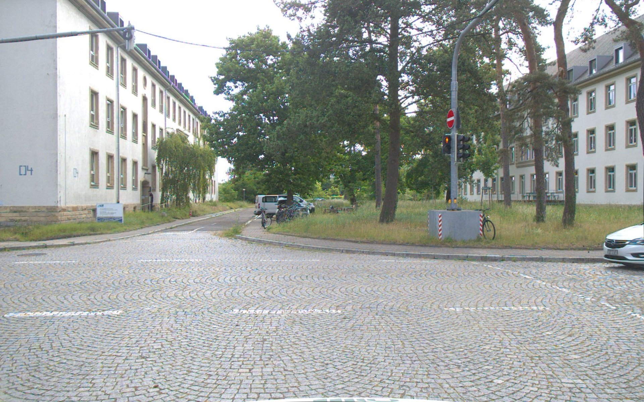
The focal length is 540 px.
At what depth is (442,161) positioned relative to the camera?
2308cm

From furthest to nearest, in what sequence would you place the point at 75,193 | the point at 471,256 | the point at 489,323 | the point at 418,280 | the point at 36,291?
the point at 75,193 → the point at 471,256 → the point at 418,280 → the point at 36,291 → the point at 489,323

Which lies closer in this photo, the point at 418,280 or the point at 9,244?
the point at 418,280

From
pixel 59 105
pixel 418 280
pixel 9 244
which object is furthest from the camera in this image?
pixel 59 105

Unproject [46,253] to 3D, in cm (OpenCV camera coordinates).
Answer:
(-840, 158, 1619)

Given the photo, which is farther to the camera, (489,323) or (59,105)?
(59,105)

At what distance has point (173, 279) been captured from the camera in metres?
10.2

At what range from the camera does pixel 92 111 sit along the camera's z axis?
1316 inches

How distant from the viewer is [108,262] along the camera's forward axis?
13151mm

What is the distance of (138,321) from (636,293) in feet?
25.3

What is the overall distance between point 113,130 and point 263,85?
10.5 metres

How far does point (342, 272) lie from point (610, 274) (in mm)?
5417

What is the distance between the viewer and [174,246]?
58.0 feet

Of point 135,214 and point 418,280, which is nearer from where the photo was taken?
point 418,280

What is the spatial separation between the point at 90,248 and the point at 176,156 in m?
29.8

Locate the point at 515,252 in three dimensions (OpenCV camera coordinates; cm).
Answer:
(534, 148, 1533)

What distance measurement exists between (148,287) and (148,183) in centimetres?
3811

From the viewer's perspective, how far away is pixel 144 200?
45707 millimetres

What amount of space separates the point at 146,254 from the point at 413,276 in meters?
8.12

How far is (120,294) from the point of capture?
8.65m

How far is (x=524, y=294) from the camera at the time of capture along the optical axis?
8.74 m

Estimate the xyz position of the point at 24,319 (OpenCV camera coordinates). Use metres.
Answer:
(-3.86, 1.48, 6.91)

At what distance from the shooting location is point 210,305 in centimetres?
787
